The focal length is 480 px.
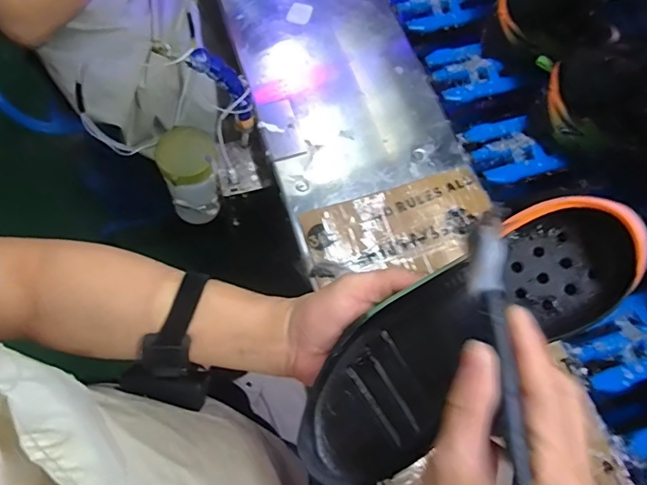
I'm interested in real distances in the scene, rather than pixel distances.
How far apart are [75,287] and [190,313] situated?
8.9 centimetres

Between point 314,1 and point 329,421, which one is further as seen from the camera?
point 314,1

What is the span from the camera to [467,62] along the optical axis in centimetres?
73.1

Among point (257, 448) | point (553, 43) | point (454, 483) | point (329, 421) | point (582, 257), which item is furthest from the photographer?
point (553, 43)

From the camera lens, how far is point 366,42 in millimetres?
703

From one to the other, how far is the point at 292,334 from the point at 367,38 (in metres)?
0.50

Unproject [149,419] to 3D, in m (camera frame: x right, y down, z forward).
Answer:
(-0.130, 0.132, 0.358)

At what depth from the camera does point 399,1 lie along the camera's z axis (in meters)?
0.79

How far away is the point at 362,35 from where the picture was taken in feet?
2.32

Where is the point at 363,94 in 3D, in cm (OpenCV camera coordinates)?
(5.5, -20.2, 66.8)

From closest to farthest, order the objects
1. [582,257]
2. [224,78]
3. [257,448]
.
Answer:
1. [582,257]
2. [257,448]
3. [224,78]

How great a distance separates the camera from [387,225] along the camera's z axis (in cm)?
57.4

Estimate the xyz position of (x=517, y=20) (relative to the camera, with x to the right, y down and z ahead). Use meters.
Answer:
(0.263, -0.300, 0.663)

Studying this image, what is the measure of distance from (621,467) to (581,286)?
0.967 feet

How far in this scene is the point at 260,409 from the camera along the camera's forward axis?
561 mm

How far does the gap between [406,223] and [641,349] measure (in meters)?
0.31

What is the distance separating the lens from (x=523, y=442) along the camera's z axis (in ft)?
0.74

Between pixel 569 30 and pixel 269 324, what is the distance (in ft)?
1.95

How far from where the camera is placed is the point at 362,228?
1.871 ft

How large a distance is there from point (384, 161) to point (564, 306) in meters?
0.35

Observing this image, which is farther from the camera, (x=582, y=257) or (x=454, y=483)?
(x=582, y=257)

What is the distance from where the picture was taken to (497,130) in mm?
688

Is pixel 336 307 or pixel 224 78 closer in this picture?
pixel 336 307
